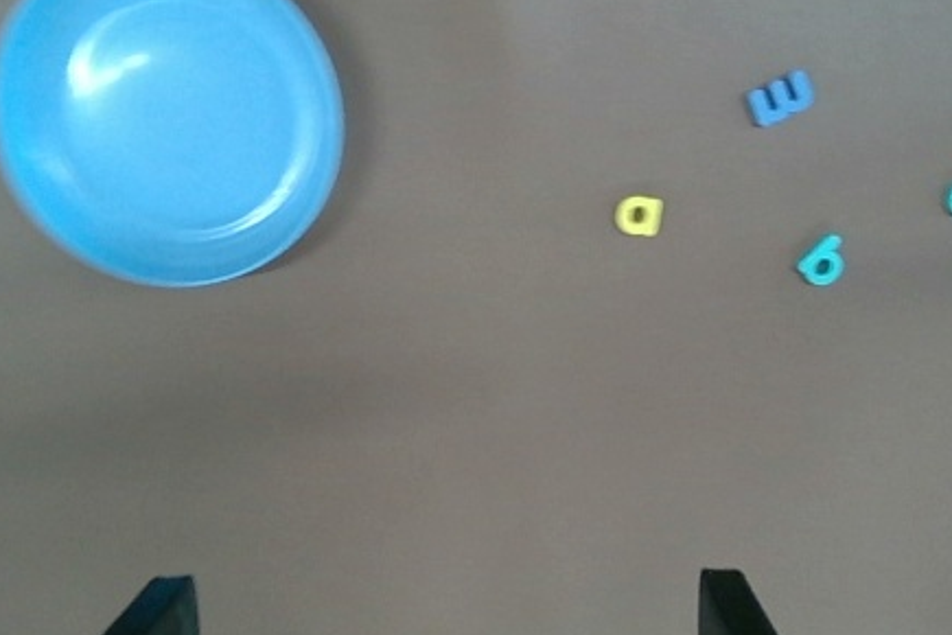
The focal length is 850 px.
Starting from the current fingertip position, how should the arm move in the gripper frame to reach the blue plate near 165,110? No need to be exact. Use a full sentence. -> Seen from the gripper's frame, the fingertips reach the blue plate near 165,110 by moving 19 cm left, 13 cm up and 35 cm forward.
